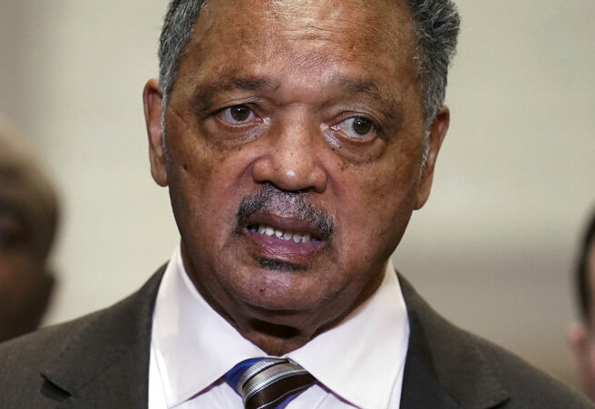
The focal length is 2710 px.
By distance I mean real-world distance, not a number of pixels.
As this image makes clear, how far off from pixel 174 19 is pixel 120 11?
8420 millimetres

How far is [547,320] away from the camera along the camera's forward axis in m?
13.8

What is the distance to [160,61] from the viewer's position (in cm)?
536

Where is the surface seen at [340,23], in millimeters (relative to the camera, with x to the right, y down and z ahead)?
(78, -326, 4876)

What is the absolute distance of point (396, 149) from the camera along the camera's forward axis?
506cm

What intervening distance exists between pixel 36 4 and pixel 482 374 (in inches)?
331

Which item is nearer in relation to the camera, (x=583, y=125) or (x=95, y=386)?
(x=95, y=386)

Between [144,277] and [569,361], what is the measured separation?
2280 mm

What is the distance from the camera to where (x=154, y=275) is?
5.68m

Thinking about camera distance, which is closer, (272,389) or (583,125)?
(272,389)

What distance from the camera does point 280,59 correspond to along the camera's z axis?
480 cm

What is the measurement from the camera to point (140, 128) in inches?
532

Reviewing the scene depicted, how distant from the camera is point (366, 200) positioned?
4.96 meters

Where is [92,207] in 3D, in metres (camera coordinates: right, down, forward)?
(-1.01, 0.01, 13.37)

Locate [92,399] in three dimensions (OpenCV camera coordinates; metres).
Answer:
(-0.38, 0.36, 5.07)

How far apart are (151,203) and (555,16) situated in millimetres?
2367

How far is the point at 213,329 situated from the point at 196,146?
1.37ft

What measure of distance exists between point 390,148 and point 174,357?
61cm

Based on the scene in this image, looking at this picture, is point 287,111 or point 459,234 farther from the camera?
point 459,234

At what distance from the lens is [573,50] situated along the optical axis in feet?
45.9

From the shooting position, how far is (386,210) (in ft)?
16.5
